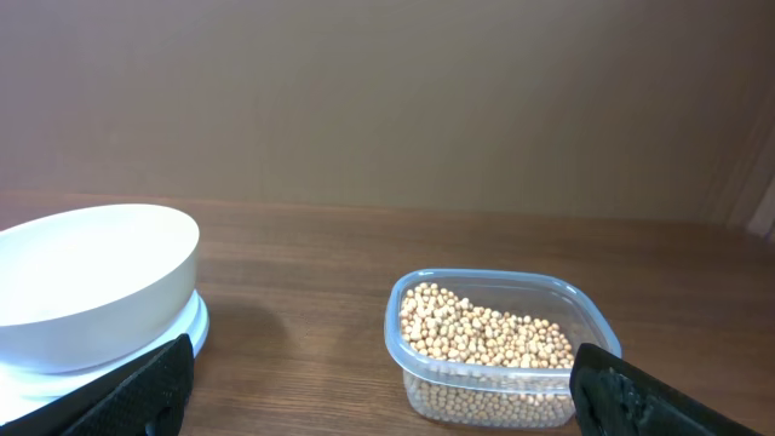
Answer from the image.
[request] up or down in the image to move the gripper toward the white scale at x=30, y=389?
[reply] down
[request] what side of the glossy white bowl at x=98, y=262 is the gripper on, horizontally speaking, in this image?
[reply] right
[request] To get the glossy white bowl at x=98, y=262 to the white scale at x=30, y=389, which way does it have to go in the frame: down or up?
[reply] down
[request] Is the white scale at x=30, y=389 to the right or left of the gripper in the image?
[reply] left
